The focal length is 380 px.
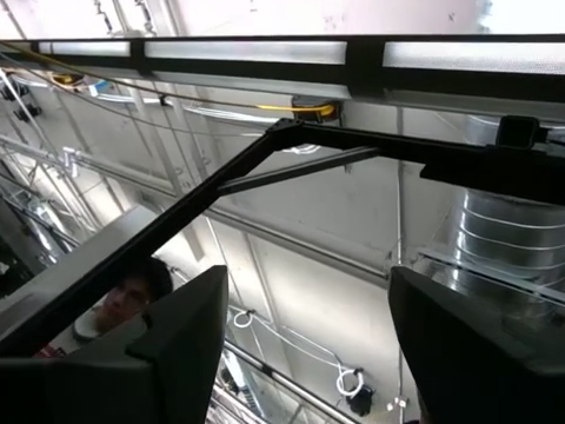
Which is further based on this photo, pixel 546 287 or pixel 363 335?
pixel 363 335

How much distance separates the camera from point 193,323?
7.4 centimetres

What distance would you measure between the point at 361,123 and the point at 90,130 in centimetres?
331.6

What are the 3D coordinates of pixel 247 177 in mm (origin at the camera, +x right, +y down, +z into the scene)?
(-64, -64, 702)

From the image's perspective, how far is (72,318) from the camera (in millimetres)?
526

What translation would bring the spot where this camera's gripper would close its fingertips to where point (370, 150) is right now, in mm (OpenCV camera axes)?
(148, -130, 575)

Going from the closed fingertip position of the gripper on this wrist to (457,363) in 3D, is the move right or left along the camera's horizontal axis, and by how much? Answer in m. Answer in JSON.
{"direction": "right", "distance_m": 0.026}

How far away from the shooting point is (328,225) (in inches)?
114.56

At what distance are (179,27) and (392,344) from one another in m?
2.915

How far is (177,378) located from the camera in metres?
0.067

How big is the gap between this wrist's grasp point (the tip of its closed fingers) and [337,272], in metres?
3.058

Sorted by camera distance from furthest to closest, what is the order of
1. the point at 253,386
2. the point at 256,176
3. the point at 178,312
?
1. the point at 253,386
2. the point at 256,176
3. the point at 178,312

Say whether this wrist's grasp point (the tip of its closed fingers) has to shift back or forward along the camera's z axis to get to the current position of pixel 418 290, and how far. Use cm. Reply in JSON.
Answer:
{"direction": "back", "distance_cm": 2.1}

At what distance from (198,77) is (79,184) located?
4.083 metres

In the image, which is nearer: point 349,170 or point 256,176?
point 256,176

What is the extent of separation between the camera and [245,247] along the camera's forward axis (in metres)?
3.766

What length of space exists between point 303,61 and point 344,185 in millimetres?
1460

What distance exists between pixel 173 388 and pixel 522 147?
609mm

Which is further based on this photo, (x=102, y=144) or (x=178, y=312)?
(x=102, y=144)

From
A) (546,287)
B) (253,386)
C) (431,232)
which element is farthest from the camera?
(253,386)

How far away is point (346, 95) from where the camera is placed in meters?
1.238

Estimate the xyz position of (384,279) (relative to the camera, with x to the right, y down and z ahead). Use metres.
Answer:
(0.668, 0.445, 2.514)

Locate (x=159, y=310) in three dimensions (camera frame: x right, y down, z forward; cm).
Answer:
(-2.5, 2.0, 7.7)

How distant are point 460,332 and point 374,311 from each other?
3.184 metres

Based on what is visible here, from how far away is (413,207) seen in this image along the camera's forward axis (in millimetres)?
2387

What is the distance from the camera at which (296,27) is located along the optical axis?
2.084 metres

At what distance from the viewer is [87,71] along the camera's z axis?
2.154m
